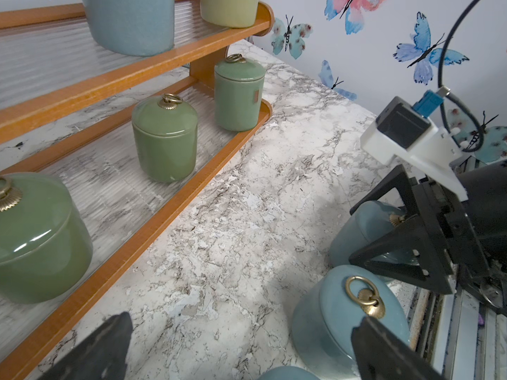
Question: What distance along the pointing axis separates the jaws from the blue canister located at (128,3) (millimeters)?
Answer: 167 millimeters

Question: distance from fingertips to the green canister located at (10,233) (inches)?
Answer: 6.4 inches

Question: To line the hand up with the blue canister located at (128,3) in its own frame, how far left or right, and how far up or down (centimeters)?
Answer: Left by 8.8 centimeters, up by 12.7 centimeters

